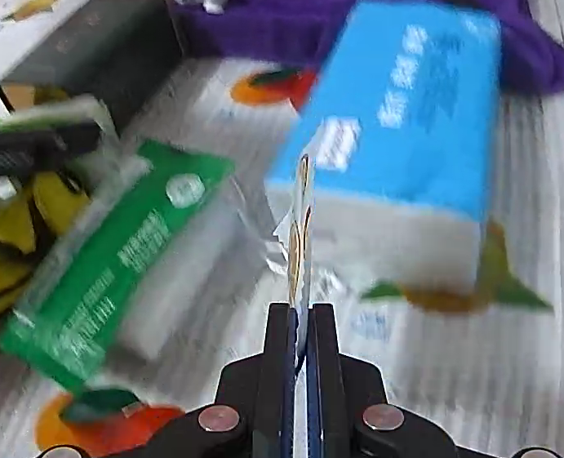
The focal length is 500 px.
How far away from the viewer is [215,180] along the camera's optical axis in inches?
8.88

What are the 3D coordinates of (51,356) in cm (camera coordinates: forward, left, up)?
(17.9, 9.0, -5.1)

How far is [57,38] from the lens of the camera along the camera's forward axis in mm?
306

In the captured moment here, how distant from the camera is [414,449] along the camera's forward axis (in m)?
0.074

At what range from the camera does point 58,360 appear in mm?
179

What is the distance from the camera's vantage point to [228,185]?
229 mm

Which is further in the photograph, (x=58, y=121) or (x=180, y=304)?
(x=58, y=121)

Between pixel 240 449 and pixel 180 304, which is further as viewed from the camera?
pixel 180 304

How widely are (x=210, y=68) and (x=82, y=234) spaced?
0.192 meters

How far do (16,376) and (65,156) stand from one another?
0.116m

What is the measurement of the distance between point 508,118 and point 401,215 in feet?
0.466

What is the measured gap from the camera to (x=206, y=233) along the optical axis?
223 mm

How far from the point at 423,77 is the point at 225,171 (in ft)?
0.332

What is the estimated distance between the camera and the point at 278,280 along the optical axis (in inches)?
9.28

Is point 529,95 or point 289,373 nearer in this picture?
point 289,373

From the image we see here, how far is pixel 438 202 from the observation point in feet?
0.591

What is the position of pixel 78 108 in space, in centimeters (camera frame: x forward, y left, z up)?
(25.4, 11.2, 6.4)
